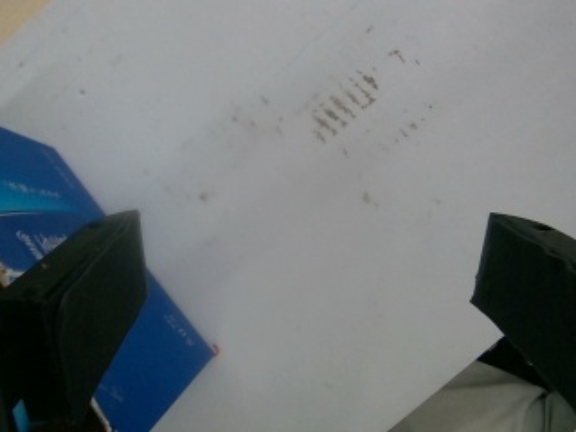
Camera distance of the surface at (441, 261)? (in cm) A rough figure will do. The depth is 34 centimeters.
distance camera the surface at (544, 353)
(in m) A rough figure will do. Its depth is about 0.08 meters.
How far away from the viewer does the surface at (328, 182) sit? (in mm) The depth is 344 millimeters.
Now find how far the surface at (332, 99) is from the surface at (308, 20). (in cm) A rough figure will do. Around 8 centimeters, point to point.
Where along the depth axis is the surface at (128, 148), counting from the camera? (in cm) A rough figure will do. The surface at (128, 148) sits about 35 centimeters away.
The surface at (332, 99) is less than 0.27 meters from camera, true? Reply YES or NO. NO
